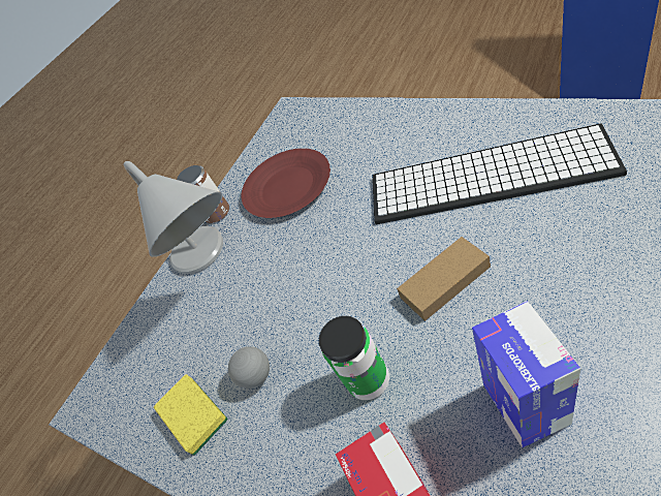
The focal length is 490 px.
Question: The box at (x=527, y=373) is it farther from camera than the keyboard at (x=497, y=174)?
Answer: no

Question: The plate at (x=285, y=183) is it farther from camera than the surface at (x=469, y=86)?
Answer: no

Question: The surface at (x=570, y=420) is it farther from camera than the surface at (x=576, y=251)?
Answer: no

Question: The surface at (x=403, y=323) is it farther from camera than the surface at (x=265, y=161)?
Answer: no

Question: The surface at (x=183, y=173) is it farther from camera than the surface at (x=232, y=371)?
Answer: yes

